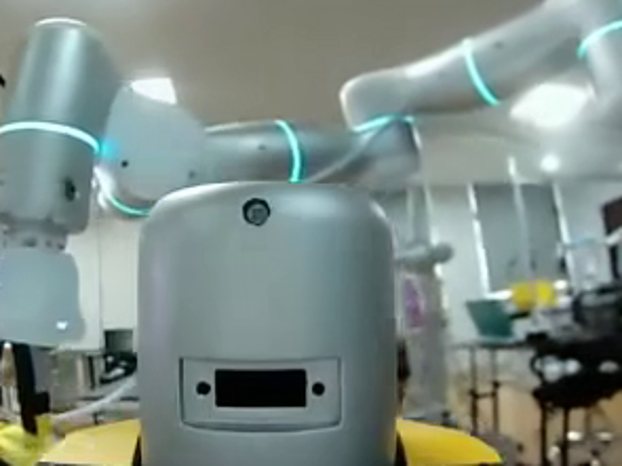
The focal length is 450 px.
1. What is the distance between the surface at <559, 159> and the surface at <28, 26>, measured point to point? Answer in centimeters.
Roughly 546.4cm.
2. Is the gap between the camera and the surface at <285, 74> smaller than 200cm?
Nope.
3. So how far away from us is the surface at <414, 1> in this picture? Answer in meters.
About 2.391m.
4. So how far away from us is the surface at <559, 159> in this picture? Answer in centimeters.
Roughly 482.7cm.
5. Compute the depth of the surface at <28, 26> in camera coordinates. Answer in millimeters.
Approximately 1981mm.
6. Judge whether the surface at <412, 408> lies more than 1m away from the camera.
Yep.
